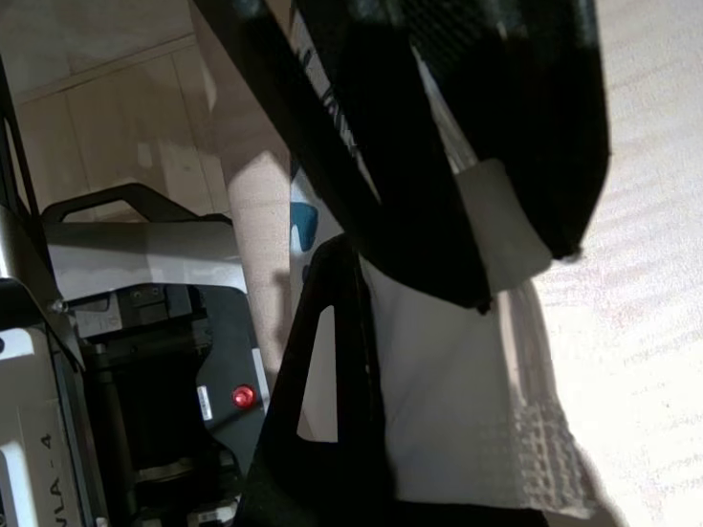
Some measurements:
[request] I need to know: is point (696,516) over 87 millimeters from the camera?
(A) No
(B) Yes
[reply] B
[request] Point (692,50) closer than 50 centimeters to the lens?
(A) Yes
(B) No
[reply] A
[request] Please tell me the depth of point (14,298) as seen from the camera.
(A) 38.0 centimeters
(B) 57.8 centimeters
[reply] A
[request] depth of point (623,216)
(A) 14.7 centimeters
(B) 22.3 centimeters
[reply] B
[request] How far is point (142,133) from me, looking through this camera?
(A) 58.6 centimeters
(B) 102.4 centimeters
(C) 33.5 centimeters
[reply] B
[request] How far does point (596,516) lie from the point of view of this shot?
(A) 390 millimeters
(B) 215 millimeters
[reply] B
